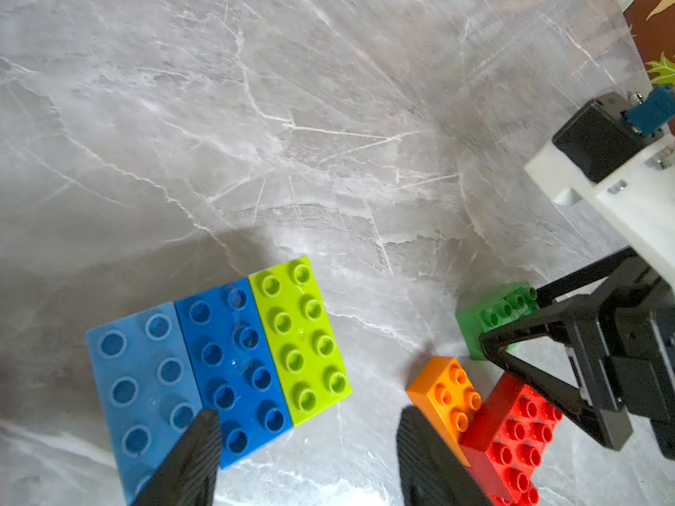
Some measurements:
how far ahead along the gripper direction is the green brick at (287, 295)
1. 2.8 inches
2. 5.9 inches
1

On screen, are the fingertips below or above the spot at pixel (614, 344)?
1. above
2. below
2

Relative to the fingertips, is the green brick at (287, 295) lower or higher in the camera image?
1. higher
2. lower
1

